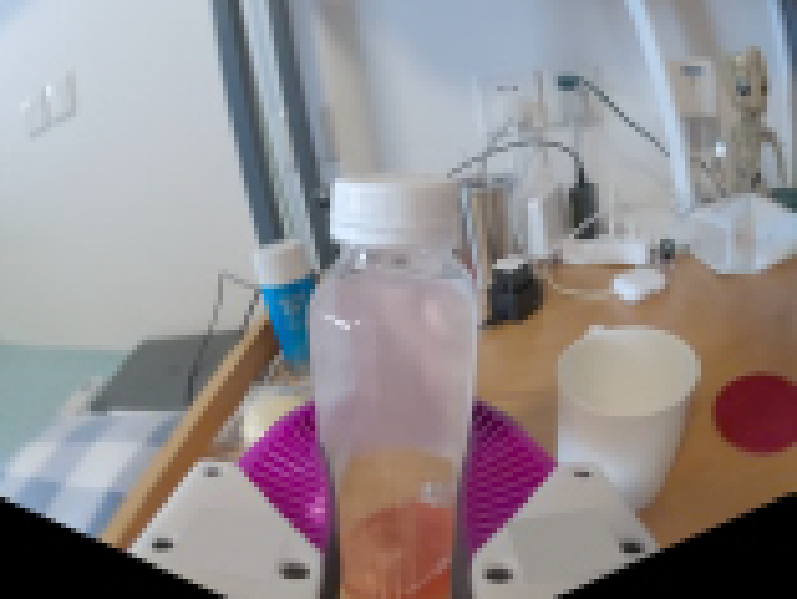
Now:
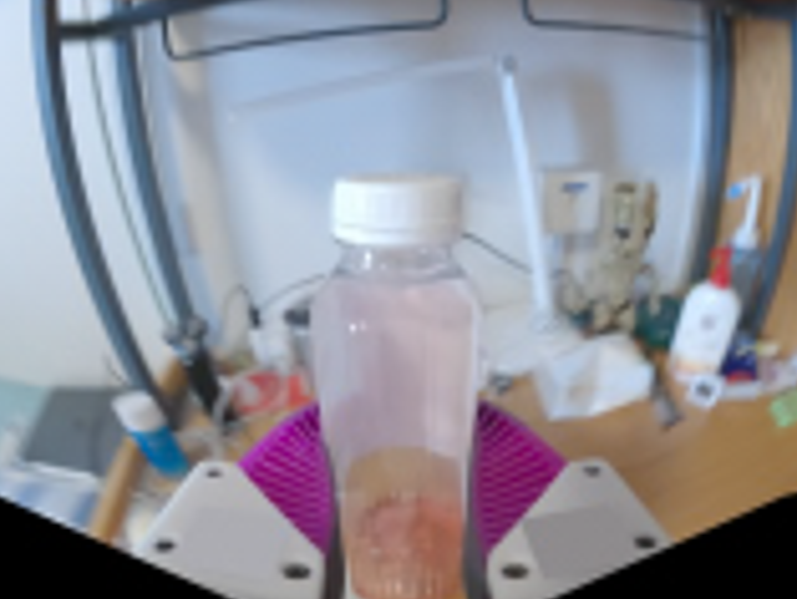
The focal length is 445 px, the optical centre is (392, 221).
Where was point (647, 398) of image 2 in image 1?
out of view
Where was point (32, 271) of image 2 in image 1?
[137, 204]
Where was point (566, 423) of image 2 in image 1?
[735, 278]
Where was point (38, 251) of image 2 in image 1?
[147, 179]
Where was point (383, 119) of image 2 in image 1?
[518, 13]
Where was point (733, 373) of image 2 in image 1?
out of view
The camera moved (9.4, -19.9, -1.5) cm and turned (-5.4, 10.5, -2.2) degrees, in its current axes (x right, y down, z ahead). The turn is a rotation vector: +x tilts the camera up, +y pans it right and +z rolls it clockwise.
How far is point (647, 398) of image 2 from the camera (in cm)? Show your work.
In image 1: out of view, so can't triangulate
Depth by eye ≈ 45.6 cm
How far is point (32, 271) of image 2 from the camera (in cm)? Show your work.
In image 1: (137, 204)
Lens distortion: too large to triangulate
Depth by eye ≈ 59.8 cm
